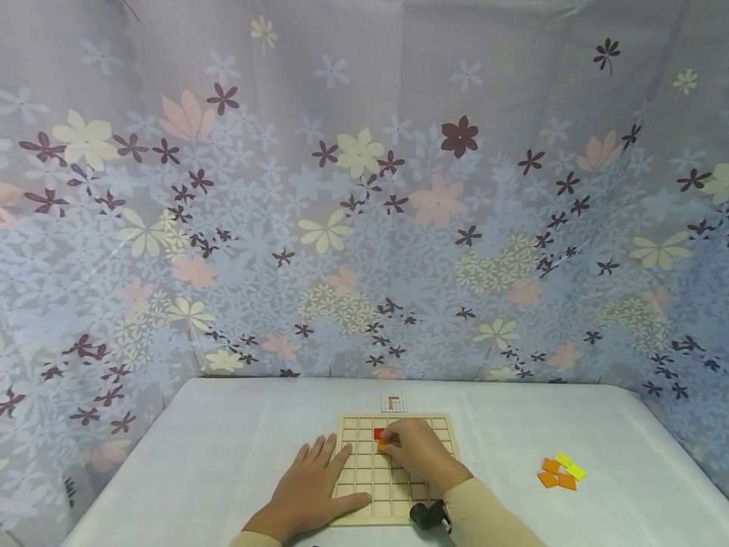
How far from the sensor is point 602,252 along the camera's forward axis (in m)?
0.691

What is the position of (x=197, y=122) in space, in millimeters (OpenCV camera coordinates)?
(-235, -237, 540)

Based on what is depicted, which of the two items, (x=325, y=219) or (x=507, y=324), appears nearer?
(x=325, y=219)

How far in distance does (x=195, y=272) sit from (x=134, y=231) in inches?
5.54

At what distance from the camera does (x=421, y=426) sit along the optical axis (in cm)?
57.4

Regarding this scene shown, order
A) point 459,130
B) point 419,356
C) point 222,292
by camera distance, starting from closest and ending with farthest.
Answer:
point 459,130 < point 222,292 < point 419,356

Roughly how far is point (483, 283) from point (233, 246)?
0.458 metres

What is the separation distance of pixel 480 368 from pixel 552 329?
18.5cm

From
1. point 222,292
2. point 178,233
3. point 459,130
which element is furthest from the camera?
point 222,292

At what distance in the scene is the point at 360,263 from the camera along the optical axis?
665 millimetres

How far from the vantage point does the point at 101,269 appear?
1.830 ft

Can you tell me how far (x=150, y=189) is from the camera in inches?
23.32

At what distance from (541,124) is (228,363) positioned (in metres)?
0.811

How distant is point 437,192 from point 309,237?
234 millimetres

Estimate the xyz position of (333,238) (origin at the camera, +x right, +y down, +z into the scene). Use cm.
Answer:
(-5.2, -6.7, 64.6)

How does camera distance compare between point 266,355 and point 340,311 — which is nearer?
point 340,311

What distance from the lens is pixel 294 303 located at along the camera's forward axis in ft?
2.369

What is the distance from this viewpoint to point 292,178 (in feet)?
1.946

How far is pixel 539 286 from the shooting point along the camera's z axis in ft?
2.277

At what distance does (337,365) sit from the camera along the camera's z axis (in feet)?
2.746

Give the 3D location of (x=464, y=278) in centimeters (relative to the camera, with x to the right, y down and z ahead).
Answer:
(18.4, 1.1, 66.4)

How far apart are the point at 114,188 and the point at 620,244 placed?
0.862m

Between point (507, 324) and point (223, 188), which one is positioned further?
point (507, 324)
